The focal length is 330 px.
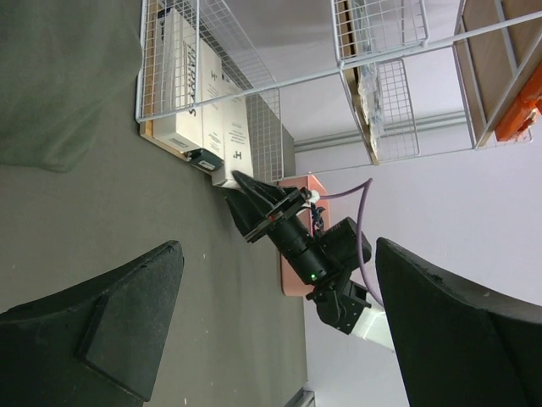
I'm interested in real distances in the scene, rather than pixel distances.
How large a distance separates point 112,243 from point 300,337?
674 millimetres

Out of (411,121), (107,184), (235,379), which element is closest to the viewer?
(107,184)

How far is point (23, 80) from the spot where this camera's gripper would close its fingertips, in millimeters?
160

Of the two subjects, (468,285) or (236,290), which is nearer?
(468,285)

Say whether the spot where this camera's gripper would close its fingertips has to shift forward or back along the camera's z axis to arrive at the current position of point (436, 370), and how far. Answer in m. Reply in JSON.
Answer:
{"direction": "back", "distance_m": 0.059}

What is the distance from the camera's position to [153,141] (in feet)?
1.286

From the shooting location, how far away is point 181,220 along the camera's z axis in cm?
44.4

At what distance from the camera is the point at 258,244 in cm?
68.3

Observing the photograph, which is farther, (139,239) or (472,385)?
(139,239)

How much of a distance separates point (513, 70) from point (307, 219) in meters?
0.505

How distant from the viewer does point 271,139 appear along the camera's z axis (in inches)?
33.38

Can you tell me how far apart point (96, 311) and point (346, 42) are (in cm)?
31.2

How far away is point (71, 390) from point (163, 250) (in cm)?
5.9

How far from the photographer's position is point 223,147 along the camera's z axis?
1.563 feet

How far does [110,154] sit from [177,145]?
0.085 m

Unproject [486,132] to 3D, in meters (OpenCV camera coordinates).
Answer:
(0.292, -0.099, 0.453)

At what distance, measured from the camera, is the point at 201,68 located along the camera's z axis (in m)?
0.450

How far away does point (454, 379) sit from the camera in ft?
0.264

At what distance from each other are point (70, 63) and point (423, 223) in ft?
2.943

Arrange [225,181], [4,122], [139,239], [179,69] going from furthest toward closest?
[225,181]
[179,69]
[139,239]
[4,122]

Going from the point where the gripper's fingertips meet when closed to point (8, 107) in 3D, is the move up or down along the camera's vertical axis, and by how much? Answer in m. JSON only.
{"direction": "up", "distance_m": 0.070}

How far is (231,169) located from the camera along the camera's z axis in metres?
0.496

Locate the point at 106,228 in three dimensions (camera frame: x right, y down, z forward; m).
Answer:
(-0.167, 0.024, 0.325)

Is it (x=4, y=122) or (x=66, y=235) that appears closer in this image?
(x=4, y=122)

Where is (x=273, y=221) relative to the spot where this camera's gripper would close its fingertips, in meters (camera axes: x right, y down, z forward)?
(-0.003, 0.006, 0.328)

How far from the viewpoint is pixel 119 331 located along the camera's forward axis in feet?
0.302

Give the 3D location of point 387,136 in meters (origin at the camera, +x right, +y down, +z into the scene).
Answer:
(0.332, -0.199, 0.977)
